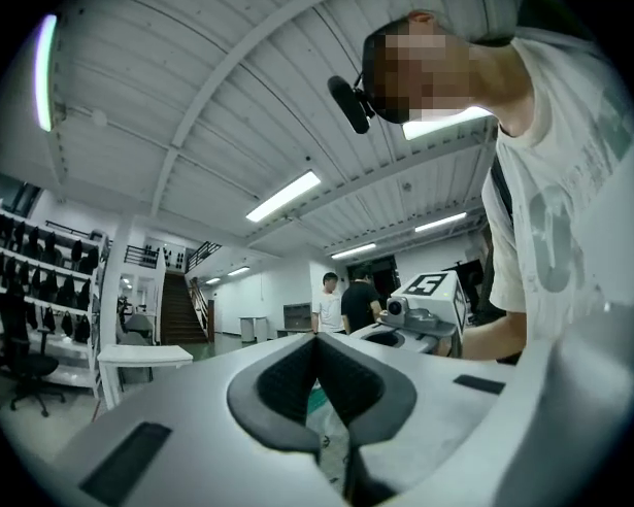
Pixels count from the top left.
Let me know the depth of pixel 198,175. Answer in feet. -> 5.6 feet.
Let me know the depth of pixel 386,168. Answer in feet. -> 6.7 feet.
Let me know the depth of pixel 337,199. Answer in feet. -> 7.9 feet.
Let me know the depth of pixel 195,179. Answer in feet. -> 5.8 feet.
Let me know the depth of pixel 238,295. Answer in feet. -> 15.8 feet.
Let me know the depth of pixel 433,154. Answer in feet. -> 5.6 feet.
